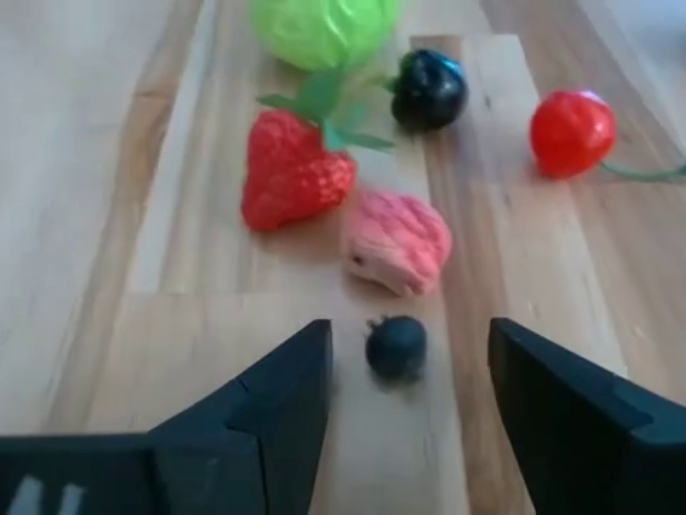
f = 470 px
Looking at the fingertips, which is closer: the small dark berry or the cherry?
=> The small dark berry.
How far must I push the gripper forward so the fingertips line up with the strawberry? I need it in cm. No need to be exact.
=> 2 cm.
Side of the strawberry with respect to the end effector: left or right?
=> Left.
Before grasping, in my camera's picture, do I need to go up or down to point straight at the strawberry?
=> Up.
